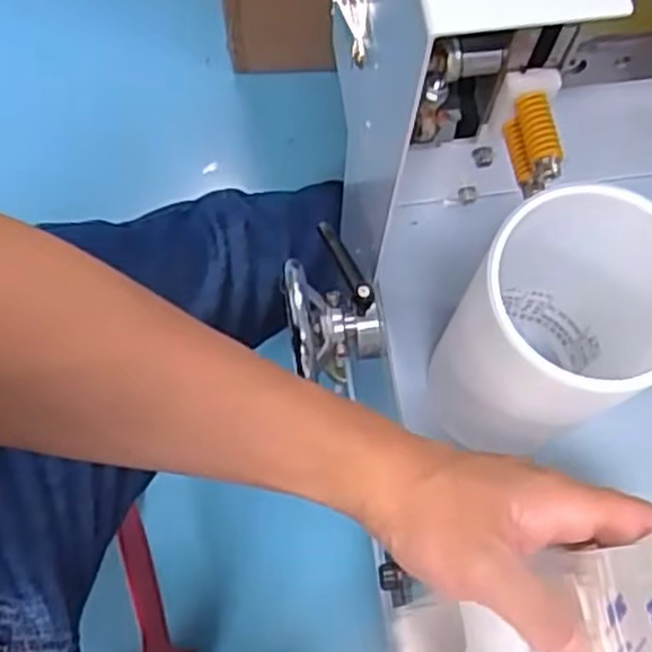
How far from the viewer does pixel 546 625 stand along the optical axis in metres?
0.32

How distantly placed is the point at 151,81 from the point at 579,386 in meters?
1.15

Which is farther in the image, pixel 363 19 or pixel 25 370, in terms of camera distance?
pixel 363 19

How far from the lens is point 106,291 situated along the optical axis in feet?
1.06

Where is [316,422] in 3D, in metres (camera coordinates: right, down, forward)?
(-0.004, 0.040, 0.340)

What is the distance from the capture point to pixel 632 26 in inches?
12.31

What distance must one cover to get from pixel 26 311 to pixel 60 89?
49.11 inches

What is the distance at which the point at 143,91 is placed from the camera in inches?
52.46

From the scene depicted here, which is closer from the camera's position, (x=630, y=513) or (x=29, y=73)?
(x=630, y=513)

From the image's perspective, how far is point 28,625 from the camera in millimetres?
415

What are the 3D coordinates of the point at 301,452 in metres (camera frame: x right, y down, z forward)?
(-0.010, 0.052, 0.339)

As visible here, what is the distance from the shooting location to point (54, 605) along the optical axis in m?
0.43

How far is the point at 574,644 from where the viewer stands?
1.054 ft

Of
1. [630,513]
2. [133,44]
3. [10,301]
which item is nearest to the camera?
[10,301]

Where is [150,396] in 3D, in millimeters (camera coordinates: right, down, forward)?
(-69, 28, 327)

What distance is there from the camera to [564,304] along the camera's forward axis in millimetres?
441

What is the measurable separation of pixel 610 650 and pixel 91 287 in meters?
0.24

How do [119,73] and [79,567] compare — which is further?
[119,73]

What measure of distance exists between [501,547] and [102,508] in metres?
0.27

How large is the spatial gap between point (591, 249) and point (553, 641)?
16.7 cm

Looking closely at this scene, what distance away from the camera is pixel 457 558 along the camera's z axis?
1.049 ft

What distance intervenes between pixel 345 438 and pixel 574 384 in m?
0.09

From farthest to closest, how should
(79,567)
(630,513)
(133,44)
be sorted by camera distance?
1. (133,44)
2. (79,567)
3. (630,513)
